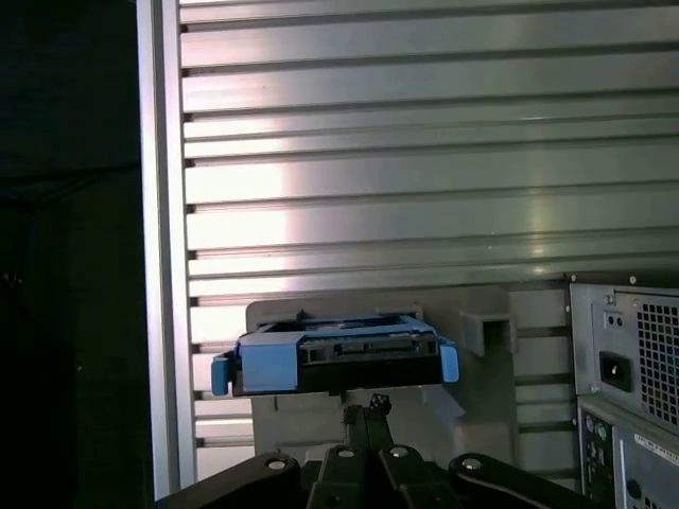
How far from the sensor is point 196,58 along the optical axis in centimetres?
36.3

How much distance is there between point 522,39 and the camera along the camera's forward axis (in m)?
0.355

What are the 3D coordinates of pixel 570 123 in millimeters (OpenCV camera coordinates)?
(197, -117, 354)

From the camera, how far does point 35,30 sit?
47.39 inches

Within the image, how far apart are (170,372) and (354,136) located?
25.5cm

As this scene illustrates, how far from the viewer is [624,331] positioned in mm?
299

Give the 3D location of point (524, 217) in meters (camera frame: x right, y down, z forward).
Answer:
(0.157, -0.036, 0.353)

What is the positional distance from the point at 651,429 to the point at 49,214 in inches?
53.95

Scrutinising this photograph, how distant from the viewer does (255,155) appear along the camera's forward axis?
360 mm

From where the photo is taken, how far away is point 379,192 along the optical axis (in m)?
0.356

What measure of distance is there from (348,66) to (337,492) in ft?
1.129

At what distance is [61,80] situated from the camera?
3.912 ft

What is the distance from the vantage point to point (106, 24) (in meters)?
1.198

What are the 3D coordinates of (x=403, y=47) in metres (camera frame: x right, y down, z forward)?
(0.056, -0.182, 0.357)

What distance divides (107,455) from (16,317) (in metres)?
0.458

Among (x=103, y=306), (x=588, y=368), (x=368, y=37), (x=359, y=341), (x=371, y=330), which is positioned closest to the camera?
(x=359, y=341)

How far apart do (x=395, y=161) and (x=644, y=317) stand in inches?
8.38

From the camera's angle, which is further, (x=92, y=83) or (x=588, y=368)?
(x=92, y=83)

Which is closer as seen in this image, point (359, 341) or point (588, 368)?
point (359, 341)

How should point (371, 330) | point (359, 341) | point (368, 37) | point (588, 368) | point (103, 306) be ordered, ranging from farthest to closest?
point (103, 306) > point (368, 37) > point (588, 368) > point (371, 330) > point (359, 341)

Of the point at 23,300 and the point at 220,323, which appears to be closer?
the point at 220,323

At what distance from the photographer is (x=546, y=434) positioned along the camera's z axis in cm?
34.7

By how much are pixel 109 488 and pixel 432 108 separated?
1274mm
